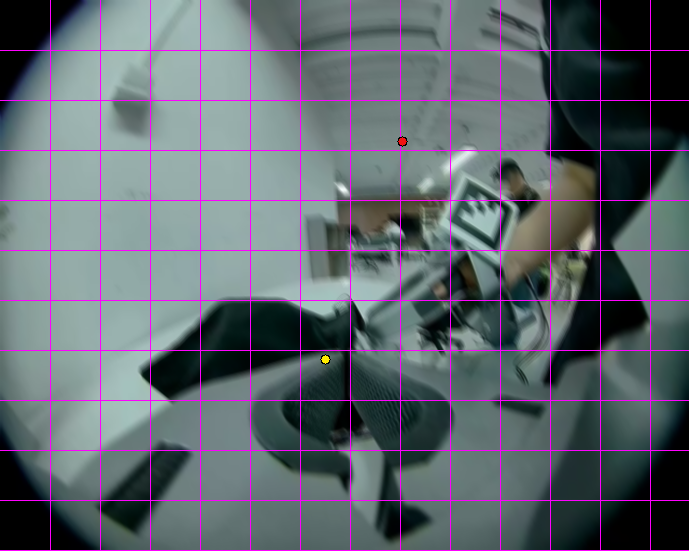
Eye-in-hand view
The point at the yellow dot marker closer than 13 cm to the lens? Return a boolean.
true
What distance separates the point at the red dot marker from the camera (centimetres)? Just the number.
239.3
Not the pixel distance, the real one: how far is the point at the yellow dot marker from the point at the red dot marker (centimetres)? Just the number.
353.1
